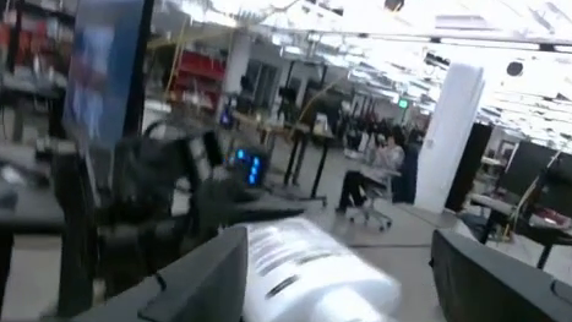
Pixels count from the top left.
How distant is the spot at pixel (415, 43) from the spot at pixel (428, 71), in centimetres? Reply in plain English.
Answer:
A string stretched from the spot at pixel (428, 71) to the spot at pixel (415, 43) would measure 45.0 centimetres.
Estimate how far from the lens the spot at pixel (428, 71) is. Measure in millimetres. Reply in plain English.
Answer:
Measured from the camera, the spot at pixel (428, 71) is 5879 millimetres away.
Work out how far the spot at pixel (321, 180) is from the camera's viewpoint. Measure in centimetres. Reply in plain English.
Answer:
The spot at pixel (321, 180) lies at roughly 580.4 centimetres from the camera.
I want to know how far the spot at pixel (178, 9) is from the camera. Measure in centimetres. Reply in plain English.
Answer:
The spot at pixel (178, 9) lies at roughly 549.0 centimetres from the camera.
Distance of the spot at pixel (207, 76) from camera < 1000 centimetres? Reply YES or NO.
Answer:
YES
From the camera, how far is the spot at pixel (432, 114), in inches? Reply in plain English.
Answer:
The spot at pixel (432, 114) sits 225.5 inches from the camera.
